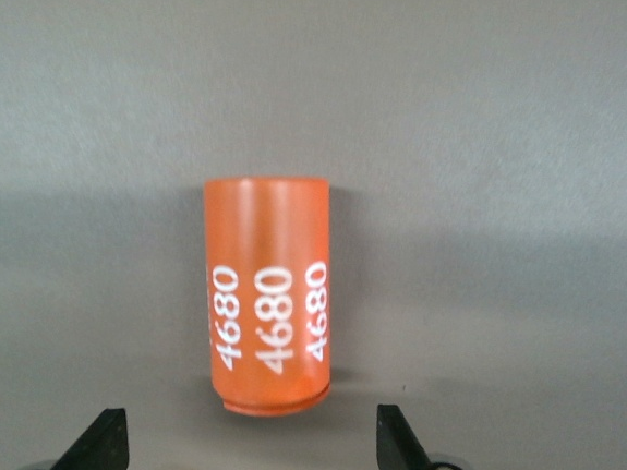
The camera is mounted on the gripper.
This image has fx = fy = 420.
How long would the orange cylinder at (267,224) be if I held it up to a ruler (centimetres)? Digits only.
8.1
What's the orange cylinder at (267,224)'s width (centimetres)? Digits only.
4.3
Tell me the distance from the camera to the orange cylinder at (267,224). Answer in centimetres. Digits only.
13.9
